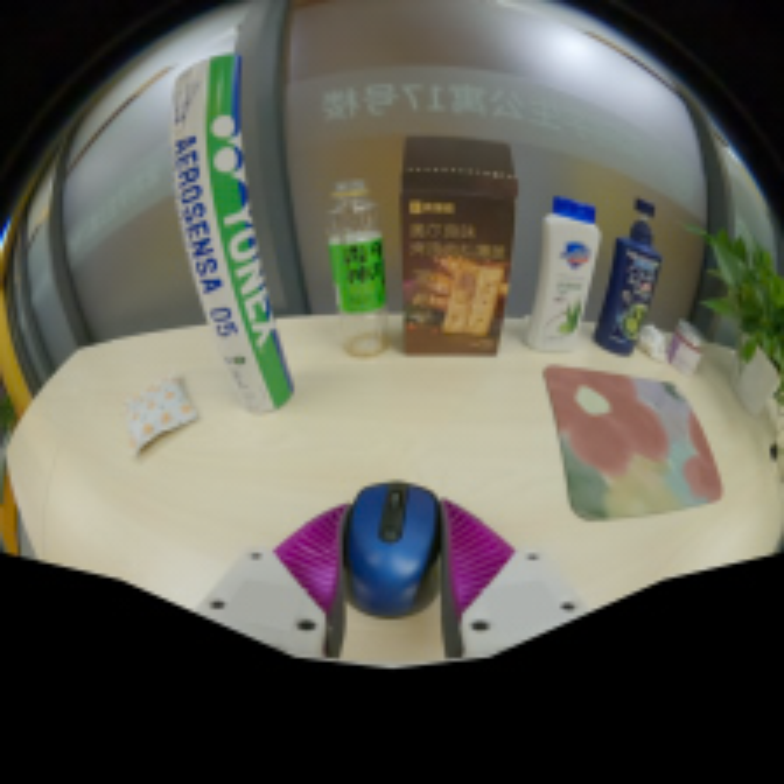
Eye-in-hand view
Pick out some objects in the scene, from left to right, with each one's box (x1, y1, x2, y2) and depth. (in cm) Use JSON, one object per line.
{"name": "small white packet", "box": [126, 378, 196, 452], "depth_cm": 29.6}
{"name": "shuttlecock tube", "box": [172, 56, 294, 413], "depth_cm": 18.9}
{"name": "clear plastic bottle", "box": [329, 178, 388, 357], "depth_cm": 29.2}
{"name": "brown cardboard box", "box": [402, 136, 518, 354], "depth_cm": 24.3}
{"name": "white bottle", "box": [525, 196, 602, 350], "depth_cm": 26.8}
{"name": "dark blue bottle", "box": [595, 200, 662, 357], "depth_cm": 27.3}

